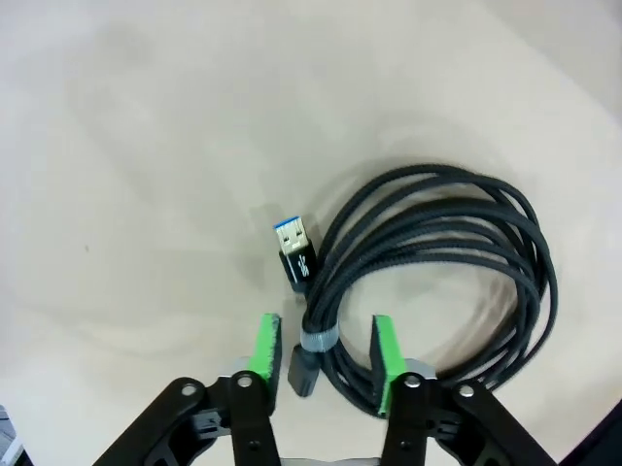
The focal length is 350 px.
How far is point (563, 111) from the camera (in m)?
0.13
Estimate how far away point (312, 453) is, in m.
0.22
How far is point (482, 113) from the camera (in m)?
0.13
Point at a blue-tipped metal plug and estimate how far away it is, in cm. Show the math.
Pixel: (294, 249)
Opposite edges: (286, 220), (307, 285)
Span in pixels = sqrt((307 - 286)^2 + (285 - 220)^2) = 68 px
Physical span ≈ 3.1 cm
Distance = focal length * physical span / span in pixels = 350 * 3.1 / 68 = 16.0 cm
